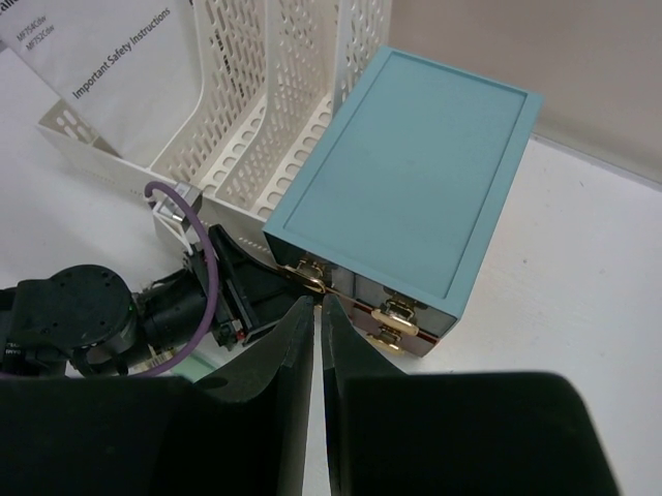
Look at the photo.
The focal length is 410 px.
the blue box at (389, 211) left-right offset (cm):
5.0 right
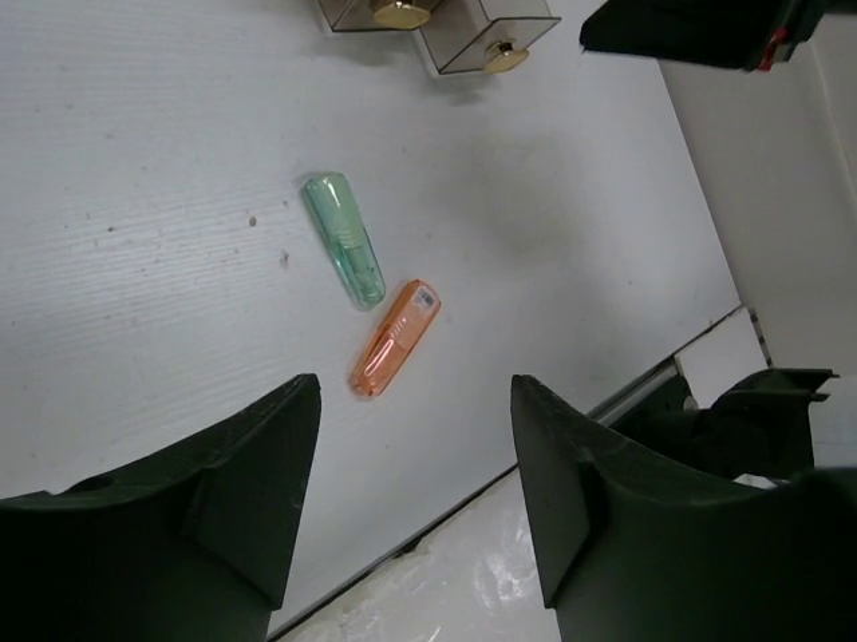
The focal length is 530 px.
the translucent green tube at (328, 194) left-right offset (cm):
5.6 left
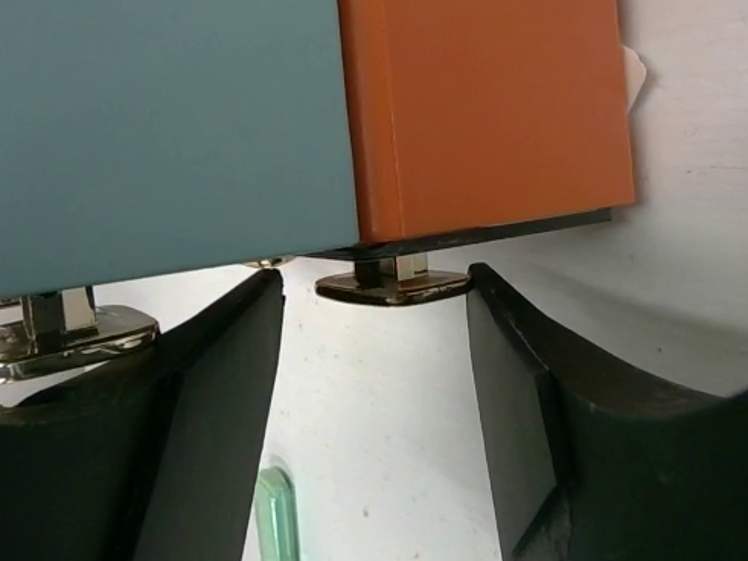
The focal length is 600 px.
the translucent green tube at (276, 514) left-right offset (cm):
5.3 left
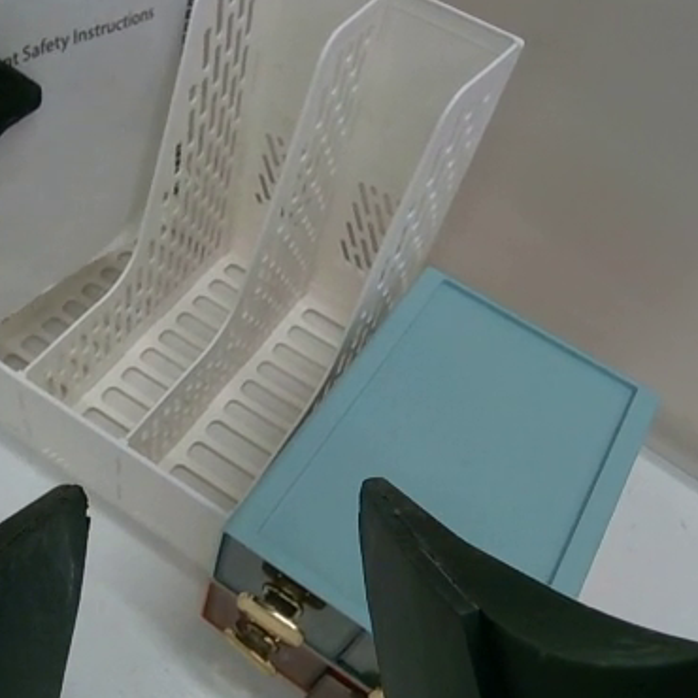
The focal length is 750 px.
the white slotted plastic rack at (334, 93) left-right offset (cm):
5.6 right
